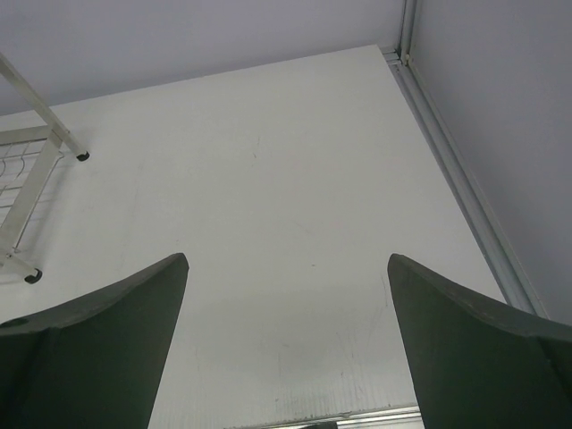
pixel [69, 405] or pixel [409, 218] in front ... Pixel [69, 405].
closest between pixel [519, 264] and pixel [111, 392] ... Pixel [111, 392].
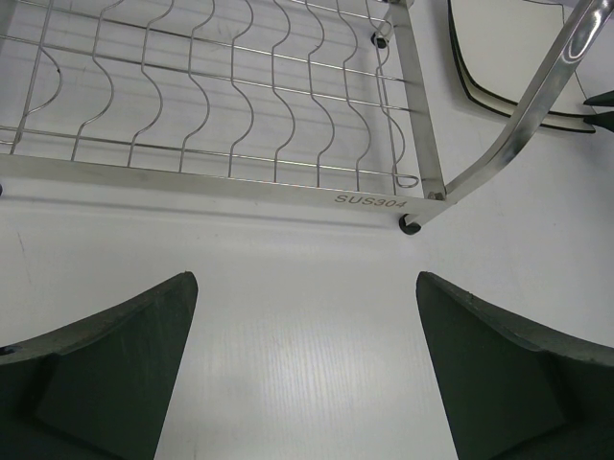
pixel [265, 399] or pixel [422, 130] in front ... Pixel [265, 399].
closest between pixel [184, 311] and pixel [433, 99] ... Pixel [184, 311].
